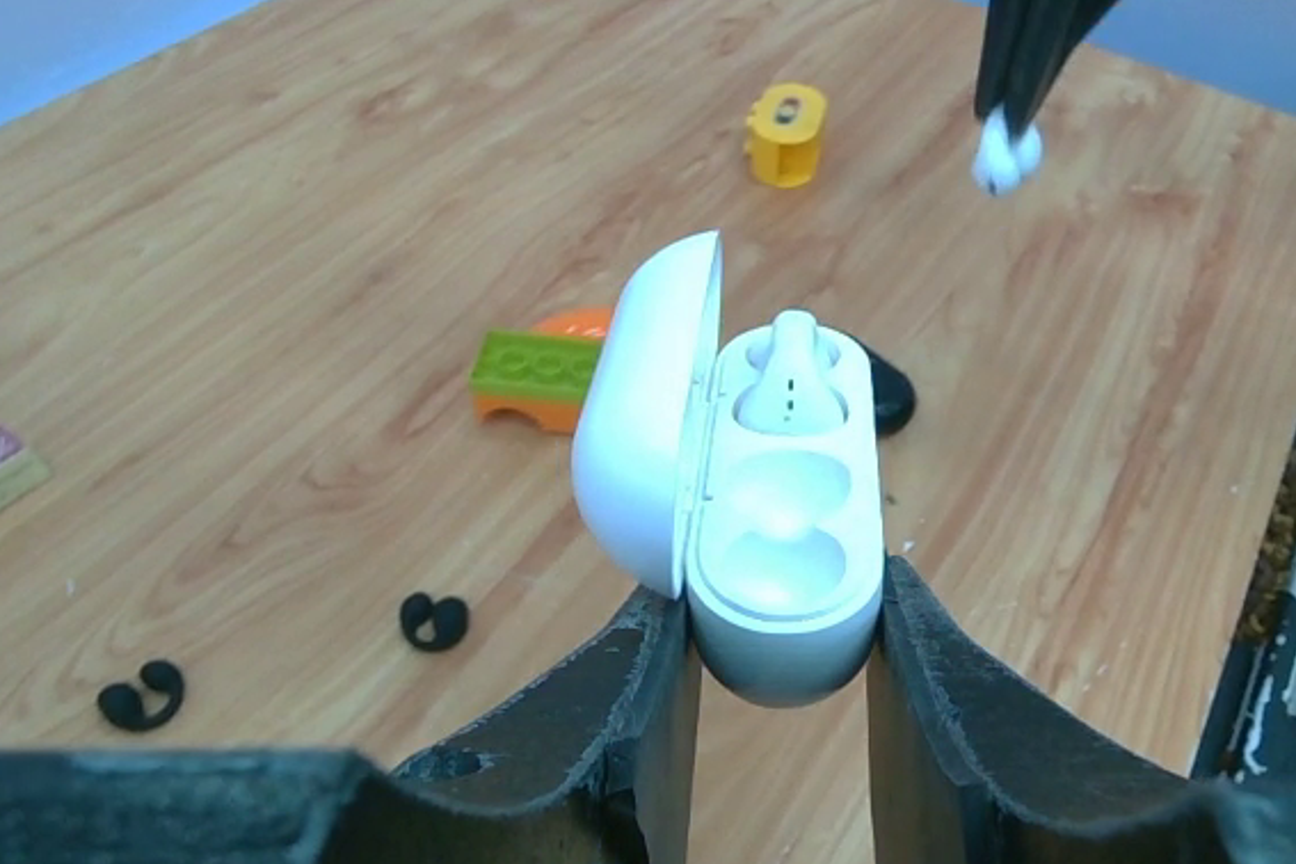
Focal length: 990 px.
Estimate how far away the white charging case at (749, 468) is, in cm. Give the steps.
Physical span: about 4.9 cm
Edge pixels: (614, 316), (877, 612)
Span in pixels = sqrt((877 - 614)^2 + (612 - 316)^2) = 396 px
Distance = focal length * physical span / span in pixels = 990 * 4.9 / 396 = 12.2 cm
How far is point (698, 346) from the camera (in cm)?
12.1
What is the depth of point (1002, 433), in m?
0.48
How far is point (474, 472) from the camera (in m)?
0.43
